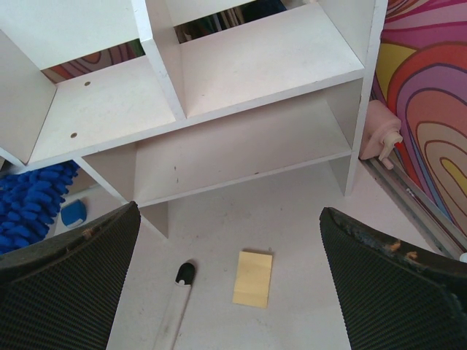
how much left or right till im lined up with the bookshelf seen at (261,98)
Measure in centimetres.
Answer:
right 2.9
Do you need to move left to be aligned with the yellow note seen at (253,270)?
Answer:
nope
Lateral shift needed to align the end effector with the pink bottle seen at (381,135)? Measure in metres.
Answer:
right 0.239
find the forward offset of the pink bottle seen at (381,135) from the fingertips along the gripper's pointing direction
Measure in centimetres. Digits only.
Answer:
26.9
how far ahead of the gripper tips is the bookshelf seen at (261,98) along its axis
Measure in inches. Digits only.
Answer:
6.4
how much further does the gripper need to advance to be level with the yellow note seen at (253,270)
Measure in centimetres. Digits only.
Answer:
9.1
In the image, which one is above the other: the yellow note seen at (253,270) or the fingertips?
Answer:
the fingertips
